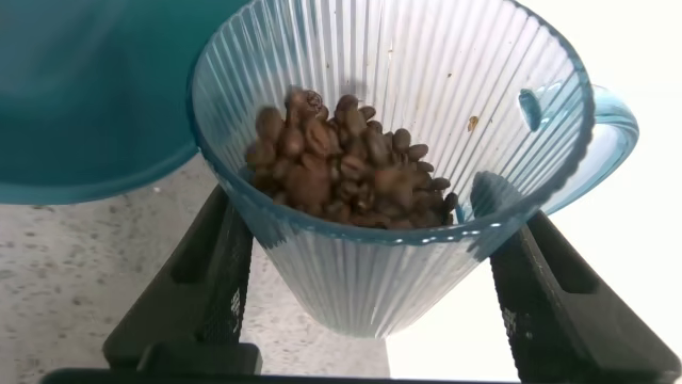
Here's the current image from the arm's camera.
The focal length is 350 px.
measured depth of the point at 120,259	18.4 cm
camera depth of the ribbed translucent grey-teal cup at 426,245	6.3 cm
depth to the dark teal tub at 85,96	14.5 cm
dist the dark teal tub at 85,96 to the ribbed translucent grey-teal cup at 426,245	15.7 cm
